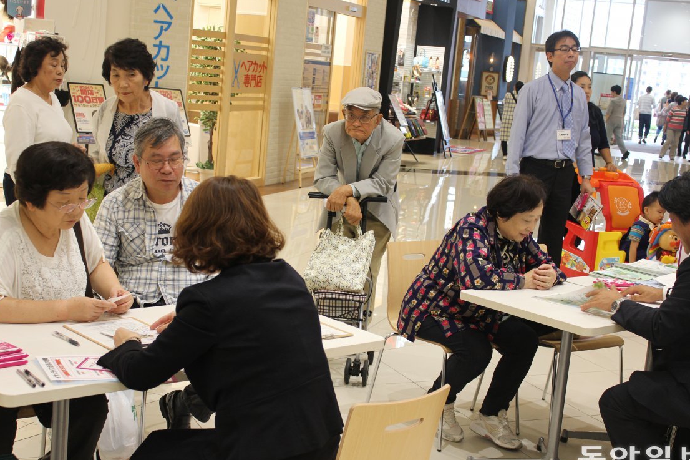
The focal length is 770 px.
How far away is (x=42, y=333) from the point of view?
92.8 inches

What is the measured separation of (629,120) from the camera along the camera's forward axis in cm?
2627

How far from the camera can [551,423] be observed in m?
3.33

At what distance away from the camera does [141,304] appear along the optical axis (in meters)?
3.11

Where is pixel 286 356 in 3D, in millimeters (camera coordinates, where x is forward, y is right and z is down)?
(1907, -145, 315)

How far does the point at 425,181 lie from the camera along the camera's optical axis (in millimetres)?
12412

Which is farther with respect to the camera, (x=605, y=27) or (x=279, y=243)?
(x=605, y=27)

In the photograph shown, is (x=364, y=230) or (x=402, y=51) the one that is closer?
(x=364, y=230)

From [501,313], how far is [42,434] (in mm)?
2088

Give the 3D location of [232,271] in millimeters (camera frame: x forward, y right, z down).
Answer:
(1967, -288, 107)

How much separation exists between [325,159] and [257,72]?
5.81 metres

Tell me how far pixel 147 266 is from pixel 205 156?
6.60 m

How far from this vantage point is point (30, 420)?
351cm

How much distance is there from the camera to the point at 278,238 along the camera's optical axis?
2.07 m

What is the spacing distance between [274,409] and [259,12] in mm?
8642

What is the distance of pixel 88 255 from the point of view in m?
2.81

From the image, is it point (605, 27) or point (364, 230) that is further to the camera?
point (605, 27)

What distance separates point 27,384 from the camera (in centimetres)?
194

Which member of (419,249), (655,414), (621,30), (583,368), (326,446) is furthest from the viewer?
(621,30)

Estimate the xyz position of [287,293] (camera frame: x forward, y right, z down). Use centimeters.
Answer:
(198, -15, 16)

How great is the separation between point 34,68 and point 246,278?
129 inches

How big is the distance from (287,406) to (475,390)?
8.16ft

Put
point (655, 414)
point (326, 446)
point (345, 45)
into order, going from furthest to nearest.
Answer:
point (345, 45), point (655, 414), point (326, 446)
